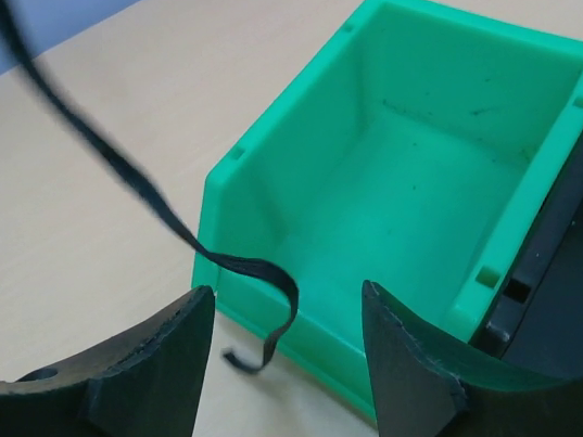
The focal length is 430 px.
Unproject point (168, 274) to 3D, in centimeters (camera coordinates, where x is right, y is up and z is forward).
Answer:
(-7.3, -3.4, 25.5)

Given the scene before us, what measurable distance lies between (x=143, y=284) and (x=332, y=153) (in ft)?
0.45

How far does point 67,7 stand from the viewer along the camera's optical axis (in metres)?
0.43

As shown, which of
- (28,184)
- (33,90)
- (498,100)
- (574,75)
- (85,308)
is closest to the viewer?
(574,75)

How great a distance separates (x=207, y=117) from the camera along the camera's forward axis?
316mm

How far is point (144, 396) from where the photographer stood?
83 mm

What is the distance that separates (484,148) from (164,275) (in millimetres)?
204

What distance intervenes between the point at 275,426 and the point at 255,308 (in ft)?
0.20

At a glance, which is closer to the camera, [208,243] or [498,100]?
[208,243]

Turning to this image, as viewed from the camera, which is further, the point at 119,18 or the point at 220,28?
the point at 119,18

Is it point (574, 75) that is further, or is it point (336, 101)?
point (336, 101)

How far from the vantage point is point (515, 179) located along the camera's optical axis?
0.789ft

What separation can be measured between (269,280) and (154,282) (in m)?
0.09

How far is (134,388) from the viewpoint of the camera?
7.9cm

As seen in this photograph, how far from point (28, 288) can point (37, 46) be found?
286mm

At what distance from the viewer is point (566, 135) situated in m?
0.16

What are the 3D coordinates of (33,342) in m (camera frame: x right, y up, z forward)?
(-0.151, -0.072, 0.248)

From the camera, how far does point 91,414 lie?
2.48 inches

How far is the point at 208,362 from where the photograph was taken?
0.22 m

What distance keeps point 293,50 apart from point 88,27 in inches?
9.71

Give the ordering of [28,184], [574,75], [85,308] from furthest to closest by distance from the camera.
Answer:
[28,184] → [85,308] → [574,75]

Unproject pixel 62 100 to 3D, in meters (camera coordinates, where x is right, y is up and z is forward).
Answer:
(-0.184, 0.095, 0.351)

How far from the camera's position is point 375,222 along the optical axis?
24.4cm
